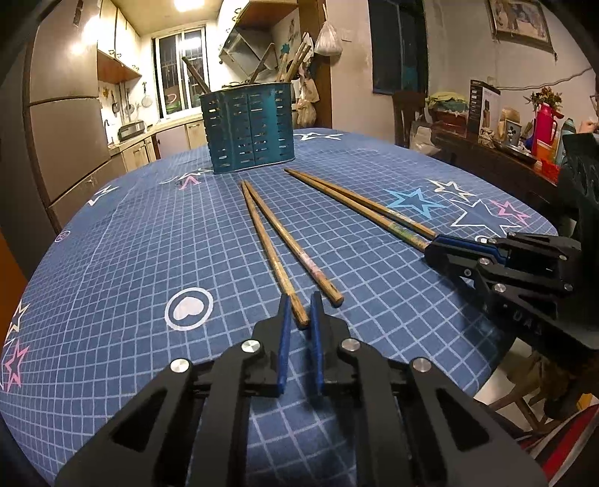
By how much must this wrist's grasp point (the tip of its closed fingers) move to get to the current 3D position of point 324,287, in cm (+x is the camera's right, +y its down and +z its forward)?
(1.4, -1.1, 0.7)

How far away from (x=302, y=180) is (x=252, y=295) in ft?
0.637

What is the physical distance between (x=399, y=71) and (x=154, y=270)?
6.915 ft

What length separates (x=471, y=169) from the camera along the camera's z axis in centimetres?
73.2

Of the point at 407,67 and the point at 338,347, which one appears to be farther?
the point at 407,67

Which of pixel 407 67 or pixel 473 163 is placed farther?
pixel 407 67

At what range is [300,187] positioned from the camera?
27.5 cm

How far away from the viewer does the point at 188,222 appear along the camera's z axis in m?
0.225

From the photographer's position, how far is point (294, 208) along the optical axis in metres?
0.232

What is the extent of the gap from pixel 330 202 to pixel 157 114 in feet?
11.146

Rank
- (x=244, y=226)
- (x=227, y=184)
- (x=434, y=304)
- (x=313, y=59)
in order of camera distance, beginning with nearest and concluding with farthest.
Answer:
(x=434, y=304) < (x=244, y=226) < (x=227, y=184) < (x=313, y=59)

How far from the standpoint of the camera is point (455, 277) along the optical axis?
137mm

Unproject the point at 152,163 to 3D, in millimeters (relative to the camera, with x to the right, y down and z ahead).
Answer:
(-449, -255, 552)

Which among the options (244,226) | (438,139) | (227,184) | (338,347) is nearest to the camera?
(338,347)

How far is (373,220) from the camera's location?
0.203 m

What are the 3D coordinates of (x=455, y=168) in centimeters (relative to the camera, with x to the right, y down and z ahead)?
(28.9, -15.0, 34.2)

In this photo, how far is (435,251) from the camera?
143 mm

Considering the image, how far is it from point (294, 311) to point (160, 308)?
0.093m

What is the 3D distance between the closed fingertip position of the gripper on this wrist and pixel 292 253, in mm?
52

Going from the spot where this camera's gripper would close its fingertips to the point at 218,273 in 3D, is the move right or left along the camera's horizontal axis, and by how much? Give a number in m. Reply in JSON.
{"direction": "left", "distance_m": 0.060}

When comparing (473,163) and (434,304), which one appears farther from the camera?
(473,163)

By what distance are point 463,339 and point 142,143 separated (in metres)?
2.309

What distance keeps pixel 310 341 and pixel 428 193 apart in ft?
0.772

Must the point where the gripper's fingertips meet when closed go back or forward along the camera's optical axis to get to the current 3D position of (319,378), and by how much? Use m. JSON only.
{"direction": "back", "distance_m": 0.064}

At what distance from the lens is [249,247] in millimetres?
182

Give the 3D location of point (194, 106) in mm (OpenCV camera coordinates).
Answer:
(-1542, -2047, 2598)

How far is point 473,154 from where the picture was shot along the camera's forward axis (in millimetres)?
653
